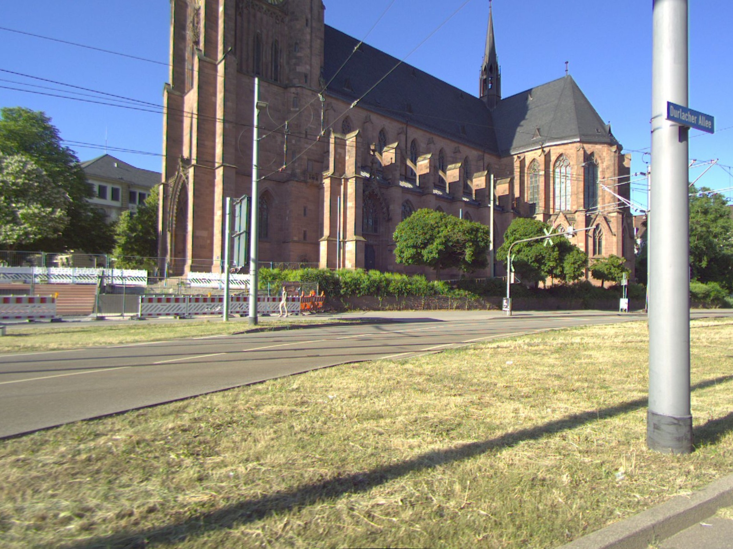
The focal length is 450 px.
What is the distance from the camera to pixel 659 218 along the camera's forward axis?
153 inches

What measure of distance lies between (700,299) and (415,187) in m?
39.5

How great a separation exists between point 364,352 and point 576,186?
5389 centimetres

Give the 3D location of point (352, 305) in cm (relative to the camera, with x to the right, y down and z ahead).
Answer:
(-98, 214, 3265)

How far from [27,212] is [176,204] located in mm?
11716

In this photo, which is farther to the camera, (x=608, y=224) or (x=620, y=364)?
(x=608, y=224)

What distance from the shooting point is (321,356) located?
1027cm

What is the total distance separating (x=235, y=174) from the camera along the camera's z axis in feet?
137

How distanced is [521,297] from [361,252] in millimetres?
15199

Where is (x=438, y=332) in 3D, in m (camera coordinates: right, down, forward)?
(2.71, 2.11, 16.84)

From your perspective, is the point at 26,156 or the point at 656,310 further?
the point at 26,156

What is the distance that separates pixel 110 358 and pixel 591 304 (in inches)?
1788

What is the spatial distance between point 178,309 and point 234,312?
9.78ft

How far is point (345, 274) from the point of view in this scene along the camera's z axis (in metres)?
32.4

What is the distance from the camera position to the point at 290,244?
142 feet

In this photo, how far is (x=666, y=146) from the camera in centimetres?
391

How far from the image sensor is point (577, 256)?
1551 inches

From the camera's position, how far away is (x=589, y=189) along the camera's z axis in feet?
190

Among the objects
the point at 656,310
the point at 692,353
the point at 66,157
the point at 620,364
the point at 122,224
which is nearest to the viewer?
the point at 656,310

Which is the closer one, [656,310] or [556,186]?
[656,310]

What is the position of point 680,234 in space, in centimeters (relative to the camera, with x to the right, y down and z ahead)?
(281, -35, 391)

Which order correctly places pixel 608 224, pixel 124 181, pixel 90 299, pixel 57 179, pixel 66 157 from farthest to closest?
pixel 124 181 > pixel 608 224 > pixel 66 157 > pixel 57 179 > pixel 90 299

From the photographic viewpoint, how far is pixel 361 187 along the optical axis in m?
43.5
